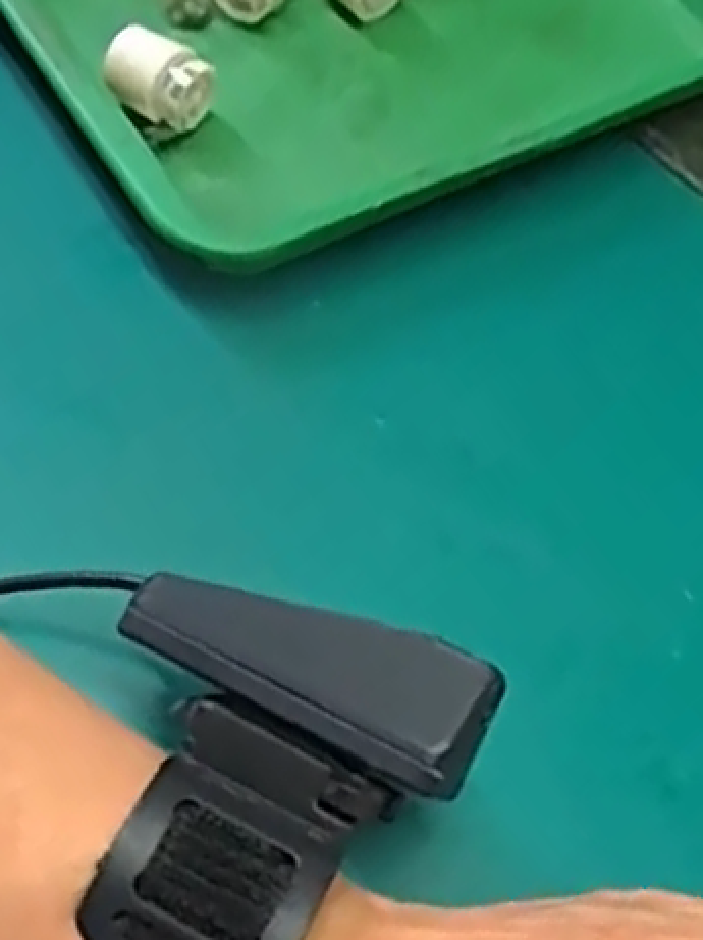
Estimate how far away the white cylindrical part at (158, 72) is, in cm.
36.3
